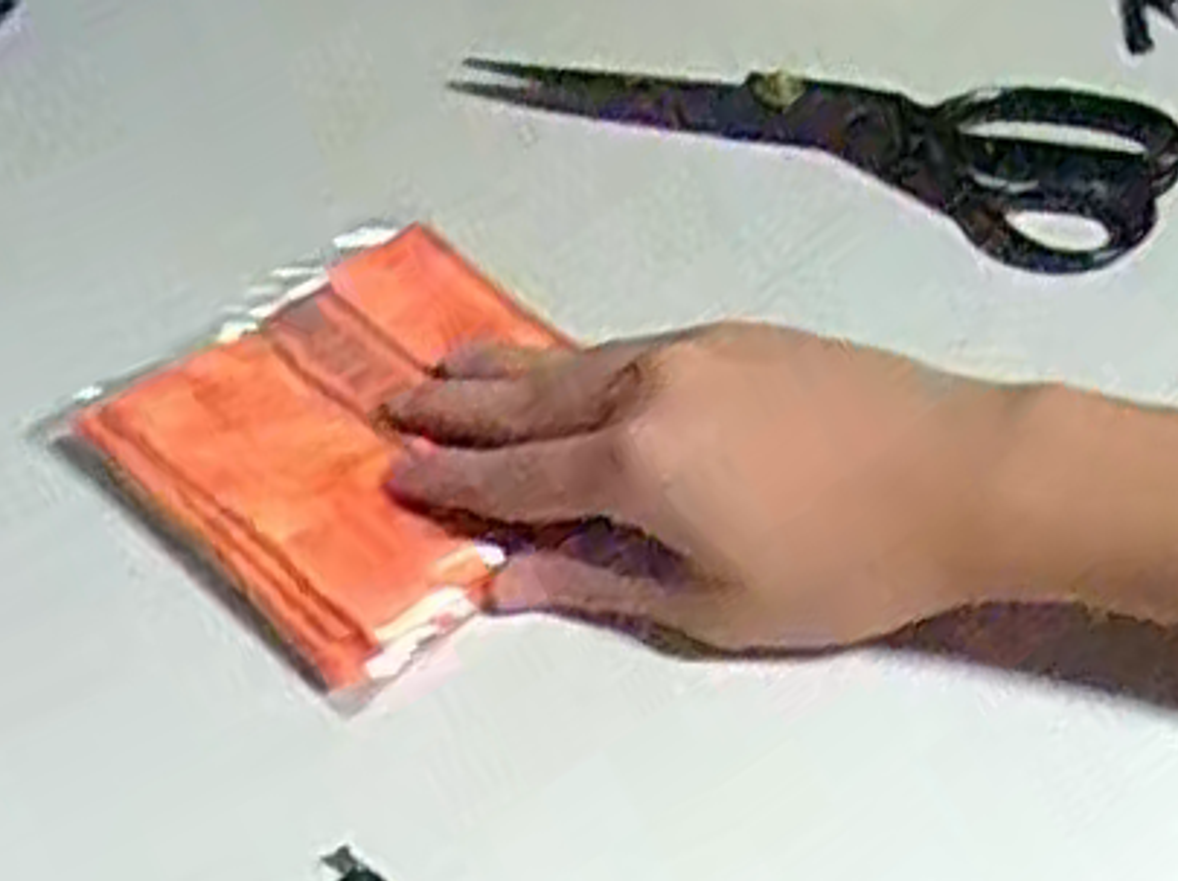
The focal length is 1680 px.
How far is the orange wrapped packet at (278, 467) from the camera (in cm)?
47.9
